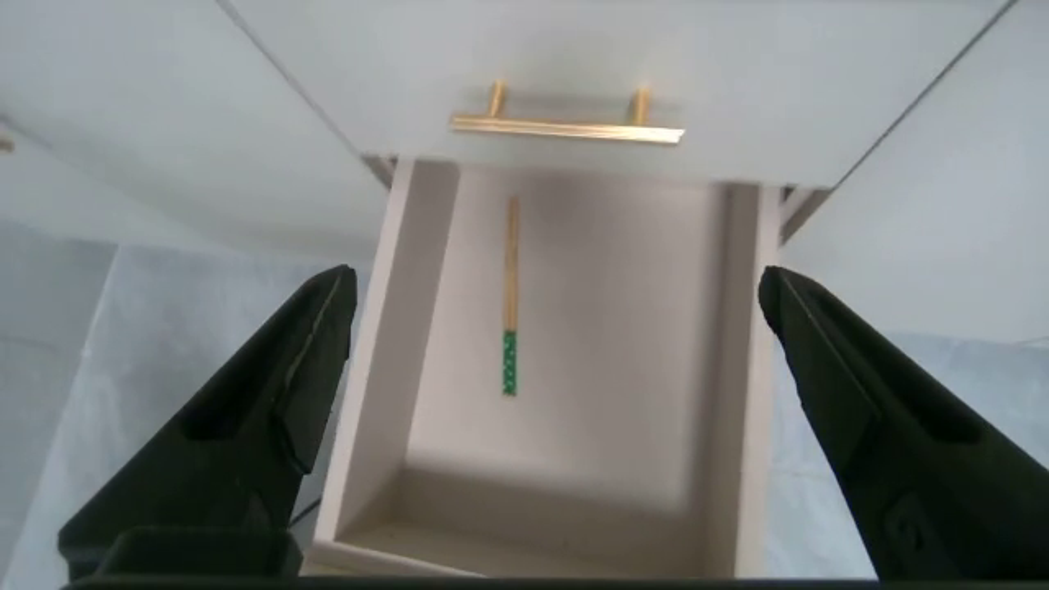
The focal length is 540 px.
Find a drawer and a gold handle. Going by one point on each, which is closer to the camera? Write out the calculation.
Drawer: at (784, 79), depth ≈ 30.2 cm
Gold handle: at (482, 123), depth ≈ 36.6 cm
Comparison: 30.2 < 36.6
Closer: drawer
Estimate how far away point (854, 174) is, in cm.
39.7
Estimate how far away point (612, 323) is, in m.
0.59
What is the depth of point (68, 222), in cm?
90.6
